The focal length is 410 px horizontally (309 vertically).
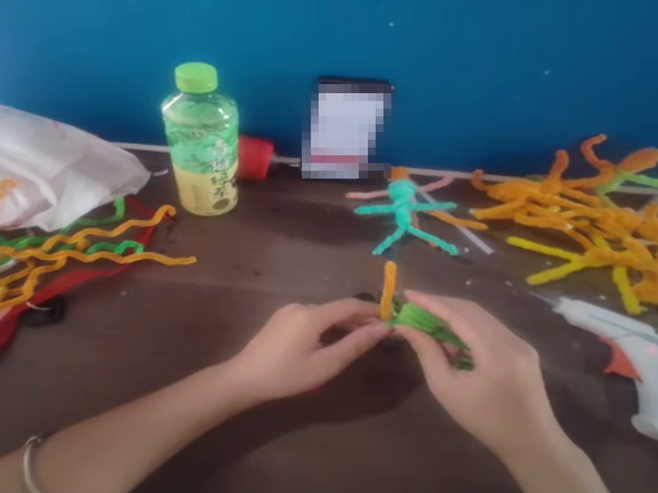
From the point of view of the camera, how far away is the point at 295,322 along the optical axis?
0.31m

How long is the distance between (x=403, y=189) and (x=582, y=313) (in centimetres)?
21.5

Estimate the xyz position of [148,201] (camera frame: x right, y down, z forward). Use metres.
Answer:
(-0.199, -0.064, 0.430)

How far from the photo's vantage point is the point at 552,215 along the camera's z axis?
17.31 inches

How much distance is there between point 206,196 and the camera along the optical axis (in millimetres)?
391

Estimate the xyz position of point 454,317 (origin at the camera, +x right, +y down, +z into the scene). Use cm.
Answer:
(7.4, 5.4, 28.3)

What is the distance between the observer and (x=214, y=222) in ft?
1.41

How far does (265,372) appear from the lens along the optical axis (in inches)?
11.19

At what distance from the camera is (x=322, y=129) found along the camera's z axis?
0.46m

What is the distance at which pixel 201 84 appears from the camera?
269 millimetres

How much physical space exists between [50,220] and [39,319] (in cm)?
11.8

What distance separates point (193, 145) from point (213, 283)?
0.562 ft

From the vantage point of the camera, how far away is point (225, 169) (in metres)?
0.36

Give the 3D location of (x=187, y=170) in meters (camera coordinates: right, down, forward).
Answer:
(-0.127, -0.089, 0.347)

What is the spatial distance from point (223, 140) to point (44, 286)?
0.768ft

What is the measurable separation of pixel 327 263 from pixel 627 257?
293mm

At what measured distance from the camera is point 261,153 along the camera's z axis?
43.7 cm
